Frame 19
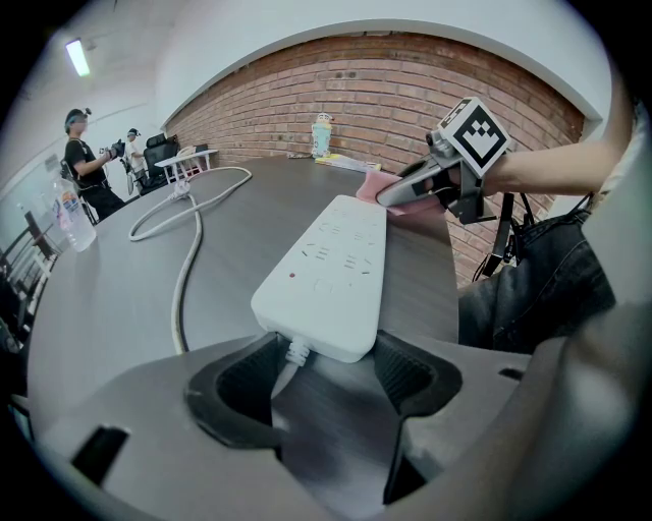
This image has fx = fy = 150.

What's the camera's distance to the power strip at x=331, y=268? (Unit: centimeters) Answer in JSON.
{"value_cm": 11.1}
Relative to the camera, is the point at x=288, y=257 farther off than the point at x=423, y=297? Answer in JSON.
{"value": false}
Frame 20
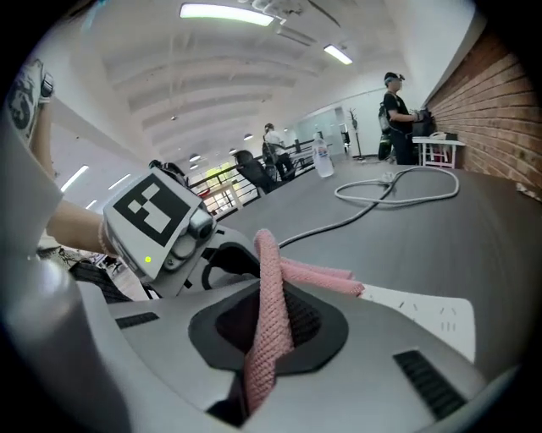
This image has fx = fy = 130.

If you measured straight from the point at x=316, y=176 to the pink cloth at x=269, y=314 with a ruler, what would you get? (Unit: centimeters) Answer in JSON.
{"value_cm": 65.6}
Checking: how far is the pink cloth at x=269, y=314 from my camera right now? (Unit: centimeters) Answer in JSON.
{"value_cm": 6.9}
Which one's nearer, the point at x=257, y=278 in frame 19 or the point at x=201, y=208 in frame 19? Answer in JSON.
{"value": "point at x=257, y=278 in frame 19"}
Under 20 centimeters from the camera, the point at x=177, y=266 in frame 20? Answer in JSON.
{"value": true}
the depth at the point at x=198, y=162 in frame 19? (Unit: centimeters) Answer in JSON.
{"value_cm": 124.7}
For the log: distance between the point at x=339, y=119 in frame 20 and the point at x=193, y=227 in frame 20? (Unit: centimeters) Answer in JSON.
{"value_cm": 604.9}
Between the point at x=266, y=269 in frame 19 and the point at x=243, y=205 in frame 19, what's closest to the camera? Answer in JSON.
{"value": "point at x=266, y=269 in frame 19"}
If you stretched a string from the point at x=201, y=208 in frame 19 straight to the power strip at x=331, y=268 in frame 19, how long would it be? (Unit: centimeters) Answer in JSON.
{"value_cm": 28.6}
